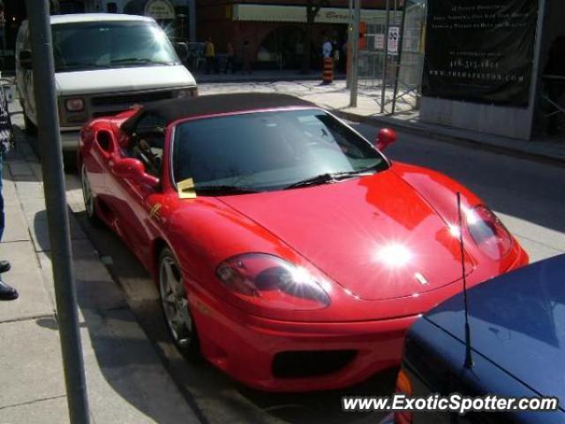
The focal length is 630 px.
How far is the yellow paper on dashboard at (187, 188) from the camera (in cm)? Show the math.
Edges: (186, 178), (186, 198)
Physical span ≈ 12.7 cm
Span in the image = 198 - 178 = 20 px
Distance = focal length × physical span / span in the image = 630 × 12.7 / 20 = 400.1 cm
